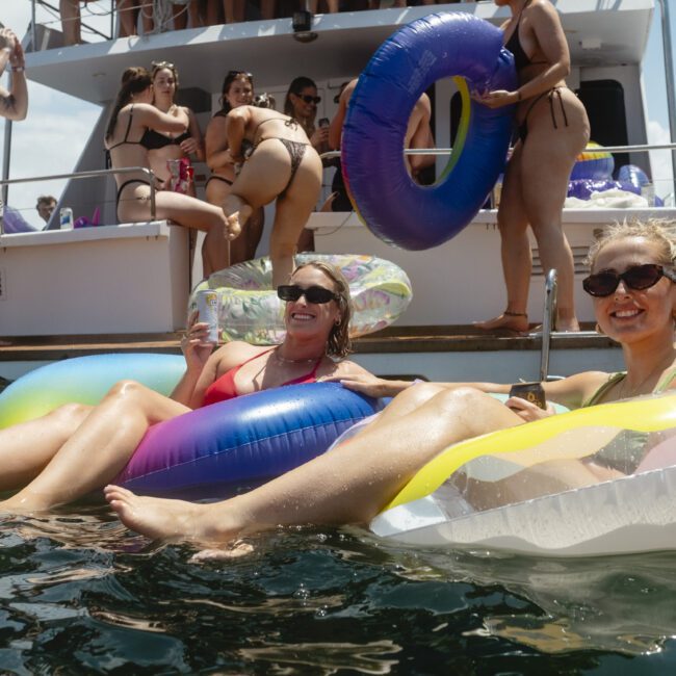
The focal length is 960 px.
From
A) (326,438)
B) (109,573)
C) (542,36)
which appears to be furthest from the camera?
(542,36)

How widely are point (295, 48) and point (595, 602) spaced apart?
7461mm

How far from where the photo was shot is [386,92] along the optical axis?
499 centimetres

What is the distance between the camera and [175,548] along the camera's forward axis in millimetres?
2531

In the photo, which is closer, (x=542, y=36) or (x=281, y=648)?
(x=281, y=648)

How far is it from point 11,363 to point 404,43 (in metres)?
3.13

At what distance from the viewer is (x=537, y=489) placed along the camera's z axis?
2.46m

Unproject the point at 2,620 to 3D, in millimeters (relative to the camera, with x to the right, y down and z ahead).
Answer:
(-716, 603, 2051)

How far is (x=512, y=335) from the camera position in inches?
212

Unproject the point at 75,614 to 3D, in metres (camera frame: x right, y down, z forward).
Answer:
(-0.57, 0.60, 2.08)

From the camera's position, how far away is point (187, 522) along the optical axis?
262 cm

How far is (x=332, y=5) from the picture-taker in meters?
8.65

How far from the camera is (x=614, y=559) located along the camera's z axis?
241 centimetres

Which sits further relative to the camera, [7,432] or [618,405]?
[7,432]

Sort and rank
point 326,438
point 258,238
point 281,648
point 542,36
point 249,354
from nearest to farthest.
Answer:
point 281,648, point 326,438, point 249,354, point 542,36, point 258,238

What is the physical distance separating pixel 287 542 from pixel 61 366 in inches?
85.7

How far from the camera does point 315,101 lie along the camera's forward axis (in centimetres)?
767

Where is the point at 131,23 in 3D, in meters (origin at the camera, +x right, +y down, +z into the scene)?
(-2.08, -3.18, 9.70)

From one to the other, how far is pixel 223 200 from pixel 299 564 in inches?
203

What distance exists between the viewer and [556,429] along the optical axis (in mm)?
2562

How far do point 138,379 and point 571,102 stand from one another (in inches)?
111

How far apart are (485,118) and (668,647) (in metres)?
4.04

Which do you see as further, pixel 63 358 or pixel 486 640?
pixel 63 358
